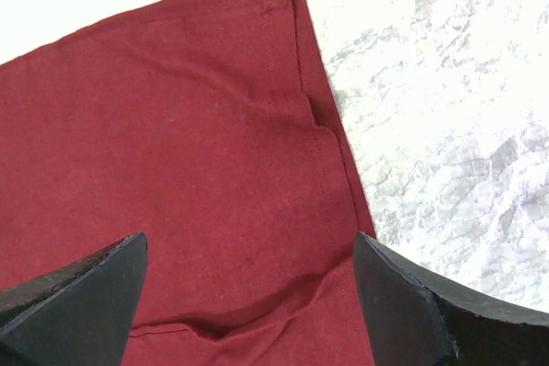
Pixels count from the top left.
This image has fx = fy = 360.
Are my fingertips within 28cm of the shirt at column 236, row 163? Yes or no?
Yes.
